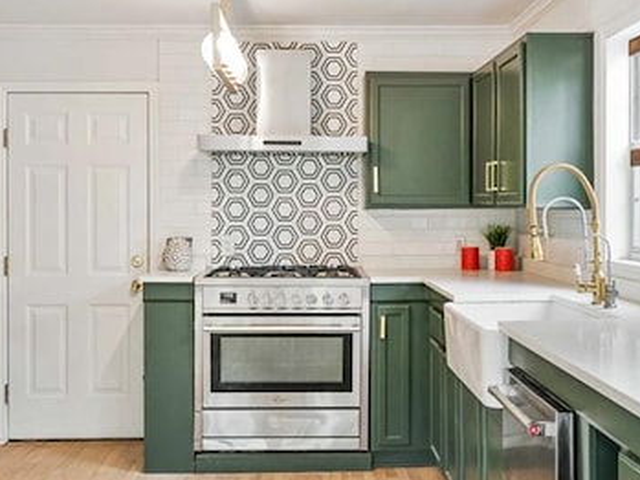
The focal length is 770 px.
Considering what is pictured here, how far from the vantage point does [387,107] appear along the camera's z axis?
4371mm

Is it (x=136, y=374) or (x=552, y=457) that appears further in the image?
(x=136, y=374)

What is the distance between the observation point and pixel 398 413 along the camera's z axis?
13.0 feet

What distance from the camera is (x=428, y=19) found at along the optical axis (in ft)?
14.1

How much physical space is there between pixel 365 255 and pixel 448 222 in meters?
0.54

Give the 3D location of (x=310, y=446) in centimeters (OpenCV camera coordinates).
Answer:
(-5, 105, 393)

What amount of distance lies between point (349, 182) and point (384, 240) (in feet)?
1.35

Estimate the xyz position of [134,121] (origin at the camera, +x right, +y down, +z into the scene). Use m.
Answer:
(-1.10, -0.70, 4.55)

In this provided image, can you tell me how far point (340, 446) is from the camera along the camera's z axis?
12.9 feet

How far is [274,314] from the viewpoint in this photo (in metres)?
3.91

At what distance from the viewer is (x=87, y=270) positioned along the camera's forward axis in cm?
456

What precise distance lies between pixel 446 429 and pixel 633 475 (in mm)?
2140

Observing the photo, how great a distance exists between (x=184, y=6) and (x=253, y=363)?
1.92 metres

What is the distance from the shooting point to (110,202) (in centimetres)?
455

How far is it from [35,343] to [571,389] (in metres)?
3.60

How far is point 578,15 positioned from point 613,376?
2410mm

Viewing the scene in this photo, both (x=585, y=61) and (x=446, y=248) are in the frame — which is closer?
(x=585, y=61)

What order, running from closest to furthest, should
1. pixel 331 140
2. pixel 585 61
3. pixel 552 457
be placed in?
pixel 552 457 < pixel 585 61 < pixel 331 140

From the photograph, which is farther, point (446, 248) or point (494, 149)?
point (446, 248)

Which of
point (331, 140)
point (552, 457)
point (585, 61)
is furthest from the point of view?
point (331, 140)

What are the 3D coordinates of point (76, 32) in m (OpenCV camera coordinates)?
(-1.44, -1.23, 4.53)

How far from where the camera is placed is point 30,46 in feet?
14.9

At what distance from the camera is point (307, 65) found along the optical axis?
14.2 ft
